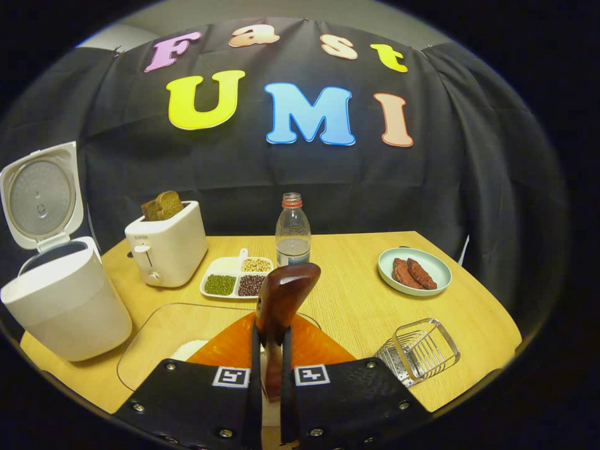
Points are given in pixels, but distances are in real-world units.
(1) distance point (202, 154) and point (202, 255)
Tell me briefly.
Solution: The Euclidean distance from point (202, 154) to point (202, 255) measures 0.438 meters.
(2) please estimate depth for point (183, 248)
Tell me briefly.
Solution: Measured from the camera, point (183, 248) is 0.374 meters away.
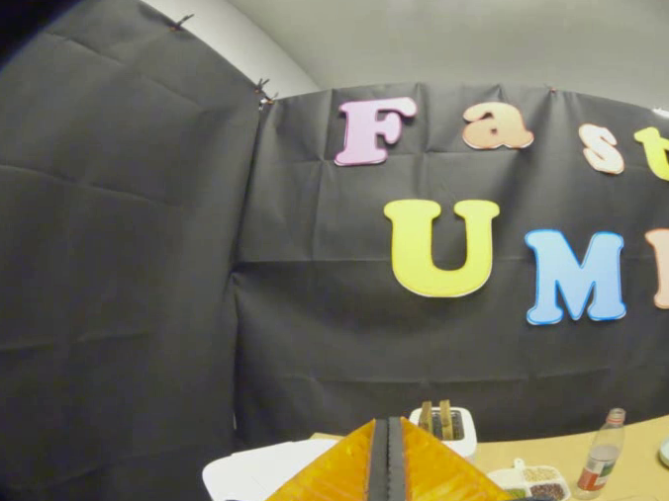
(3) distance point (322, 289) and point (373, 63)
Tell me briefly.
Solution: The Euclidean distance from point (322, 289) to point (373, 63) measures 2.680 meters.
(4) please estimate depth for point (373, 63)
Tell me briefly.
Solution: Measured from the camera, point (373, 63) is 2.504 meters away.
